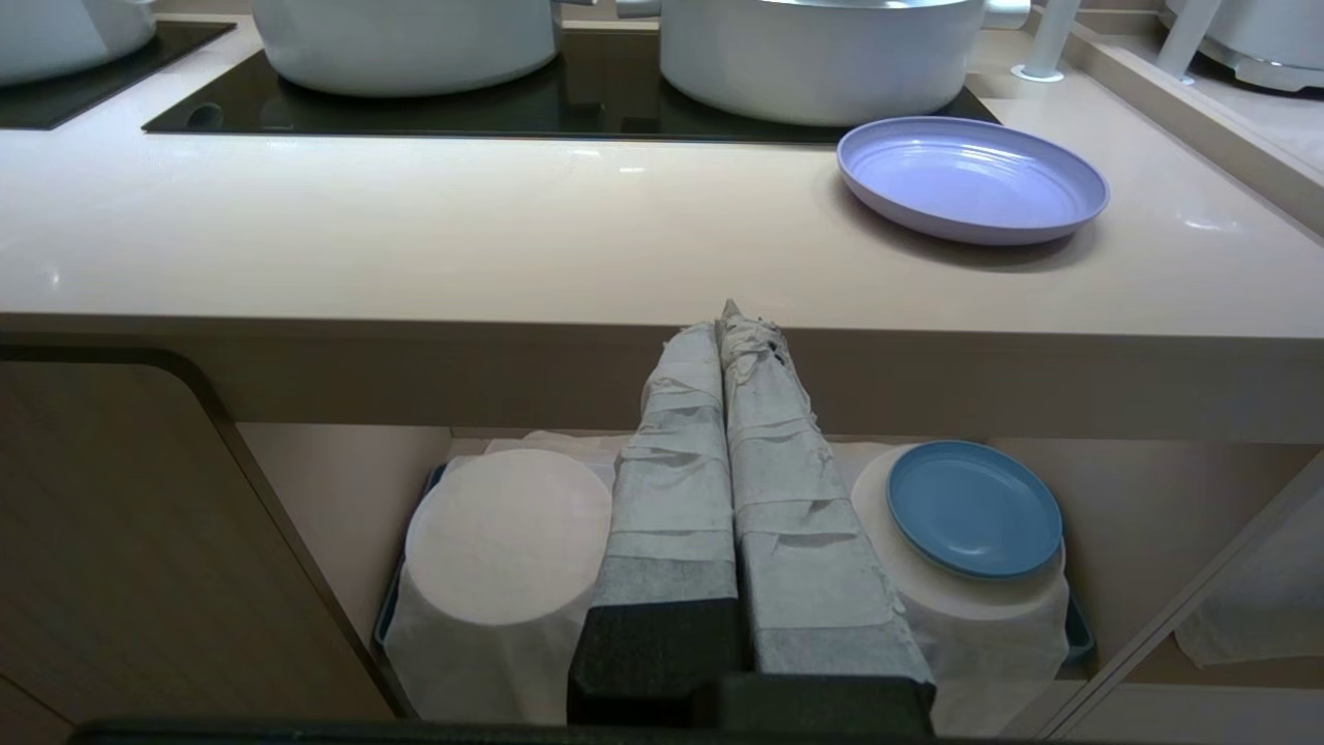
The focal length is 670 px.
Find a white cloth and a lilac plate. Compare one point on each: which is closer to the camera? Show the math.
White cloth: pixel (1257, 622), depth ≈ 77.7 cm
Lilac plate: pixel (958, 177), depth ≈ 53.7 cm
Comparison: 53.7 < 77.7
Closer: lilac plate
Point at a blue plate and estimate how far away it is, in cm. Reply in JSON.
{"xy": [976, 513], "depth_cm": 77.7}
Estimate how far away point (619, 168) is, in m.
0.540
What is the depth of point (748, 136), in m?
0.589
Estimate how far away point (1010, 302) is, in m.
0.411
